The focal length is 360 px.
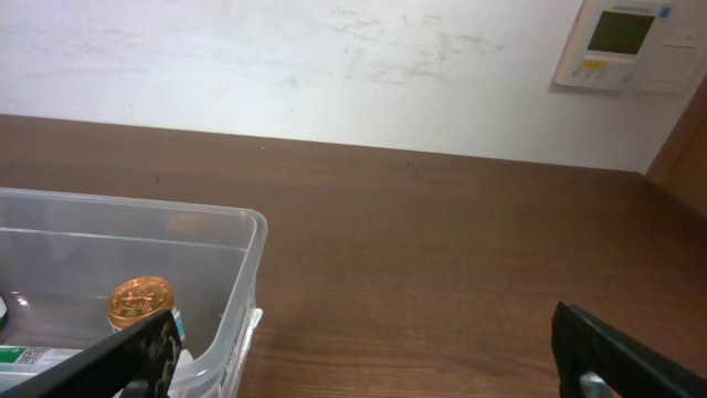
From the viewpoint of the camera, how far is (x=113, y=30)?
20.83 inches

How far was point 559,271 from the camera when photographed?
39.6 centimetres

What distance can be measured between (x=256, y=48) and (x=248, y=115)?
109mm

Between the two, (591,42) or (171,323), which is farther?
(591,42)

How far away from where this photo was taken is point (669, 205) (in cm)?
56.2

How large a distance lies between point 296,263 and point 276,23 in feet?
1.202

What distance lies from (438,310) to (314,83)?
0.399 meters

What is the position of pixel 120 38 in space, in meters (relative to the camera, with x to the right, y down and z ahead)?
(-0.345, -0.240, 0.534)

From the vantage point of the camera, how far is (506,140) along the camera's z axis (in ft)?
2.040

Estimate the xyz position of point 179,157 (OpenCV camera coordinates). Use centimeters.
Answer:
(-25.2, -5.9, 52.7)

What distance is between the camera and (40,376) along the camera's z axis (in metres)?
0.061

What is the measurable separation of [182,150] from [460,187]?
424 mm

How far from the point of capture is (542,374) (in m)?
0.284

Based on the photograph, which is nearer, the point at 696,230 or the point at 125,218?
the point at 125,218

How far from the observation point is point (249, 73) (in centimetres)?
56.2

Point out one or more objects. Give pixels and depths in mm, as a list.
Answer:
- white wall panel (630, 44): 527 mm

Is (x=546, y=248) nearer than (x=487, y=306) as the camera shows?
No

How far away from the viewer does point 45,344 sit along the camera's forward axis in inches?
10.29
